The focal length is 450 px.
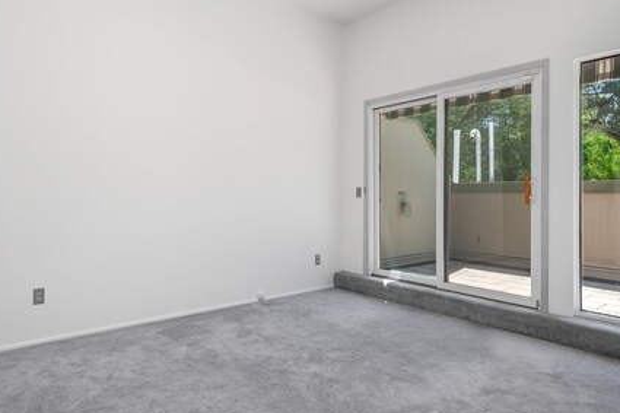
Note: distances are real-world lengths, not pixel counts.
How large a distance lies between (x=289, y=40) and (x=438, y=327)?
121 inches

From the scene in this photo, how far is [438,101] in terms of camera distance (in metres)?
4.37

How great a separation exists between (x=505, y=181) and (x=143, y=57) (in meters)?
3.20

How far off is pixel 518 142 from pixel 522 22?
0.95m

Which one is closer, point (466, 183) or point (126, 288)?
point (126, 288)

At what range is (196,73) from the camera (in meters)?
3.87

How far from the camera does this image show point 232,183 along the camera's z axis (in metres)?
4.20

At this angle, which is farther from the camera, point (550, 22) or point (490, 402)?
point (550, 22)

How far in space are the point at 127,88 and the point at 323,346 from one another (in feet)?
8.05

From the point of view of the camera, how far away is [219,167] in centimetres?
409

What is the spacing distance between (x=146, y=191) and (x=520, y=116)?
3.13 meters

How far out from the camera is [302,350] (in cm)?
317

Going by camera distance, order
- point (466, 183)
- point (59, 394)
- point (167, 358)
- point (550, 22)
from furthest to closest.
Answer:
point (466, 183) > point (550, 22) > point (167, 358) > point (59, 394)

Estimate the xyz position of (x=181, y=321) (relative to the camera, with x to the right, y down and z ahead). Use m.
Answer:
(-1.06, 0.94, 3.72)

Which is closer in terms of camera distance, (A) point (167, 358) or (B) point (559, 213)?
(A) point (167, 358)

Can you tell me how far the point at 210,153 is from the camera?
4015 mm

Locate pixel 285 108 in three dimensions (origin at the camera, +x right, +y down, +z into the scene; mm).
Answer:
(-269, -1018, 4636)

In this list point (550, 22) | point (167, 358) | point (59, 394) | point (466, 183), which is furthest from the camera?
point (466, 183)

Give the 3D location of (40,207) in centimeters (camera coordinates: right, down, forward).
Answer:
(-191, 1, 306)

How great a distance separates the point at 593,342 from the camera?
3.29 meters

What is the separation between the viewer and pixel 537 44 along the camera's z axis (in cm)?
361

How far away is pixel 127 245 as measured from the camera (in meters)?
3.52

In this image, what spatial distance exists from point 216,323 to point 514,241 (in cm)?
255
